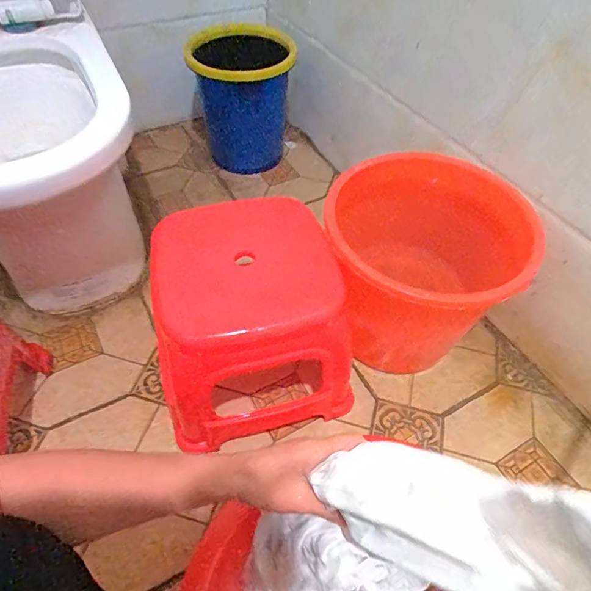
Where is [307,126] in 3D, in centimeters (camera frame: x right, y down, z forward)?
(3.4, -48.0, 117.9)

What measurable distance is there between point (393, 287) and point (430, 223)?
20.0 cm

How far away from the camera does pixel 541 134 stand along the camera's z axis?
613 mm

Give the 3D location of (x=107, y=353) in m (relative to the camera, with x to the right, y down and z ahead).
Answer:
(-0.349, 0.107, 0.774)

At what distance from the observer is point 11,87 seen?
726mm

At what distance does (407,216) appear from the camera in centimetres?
69.9

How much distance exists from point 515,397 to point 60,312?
86.7cm

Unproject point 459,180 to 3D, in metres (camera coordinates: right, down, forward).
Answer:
(0.260, -0.182, 0.659)

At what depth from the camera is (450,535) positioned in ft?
0.83

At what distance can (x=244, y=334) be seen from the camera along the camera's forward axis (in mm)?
515

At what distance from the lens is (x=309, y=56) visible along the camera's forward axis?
3.423 ft

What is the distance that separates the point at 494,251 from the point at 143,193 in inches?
32.33

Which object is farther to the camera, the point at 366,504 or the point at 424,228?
the point at 424,228

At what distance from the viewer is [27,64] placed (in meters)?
0.71

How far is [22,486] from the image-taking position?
334mm

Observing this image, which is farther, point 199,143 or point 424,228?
point 199,143

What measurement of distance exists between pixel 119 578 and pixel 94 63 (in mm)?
921

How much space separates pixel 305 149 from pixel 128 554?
101.0cm

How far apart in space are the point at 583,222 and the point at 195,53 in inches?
33.01

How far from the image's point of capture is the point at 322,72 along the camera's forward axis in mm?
1069

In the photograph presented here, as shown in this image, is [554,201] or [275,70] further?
[275,70]

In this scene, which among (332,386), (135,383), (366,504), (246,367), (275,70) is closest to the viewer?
(366,504)

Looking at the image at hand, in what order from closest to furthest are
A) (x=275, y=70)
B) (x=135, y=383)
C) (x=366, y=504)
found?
(x=366, y=504), (x=135, y=383), (x=275, y=70)
